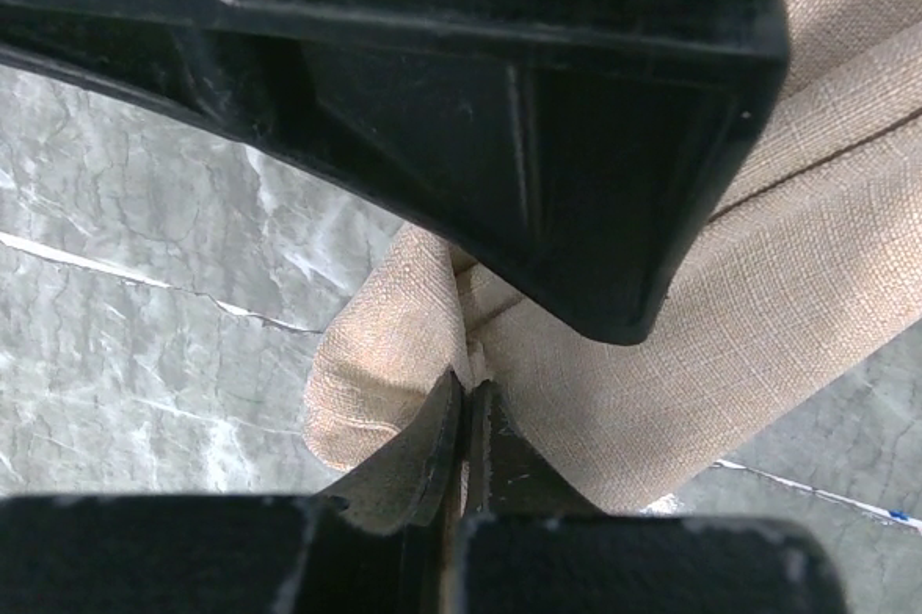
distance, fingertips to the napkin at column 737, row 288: 6.5 cm.
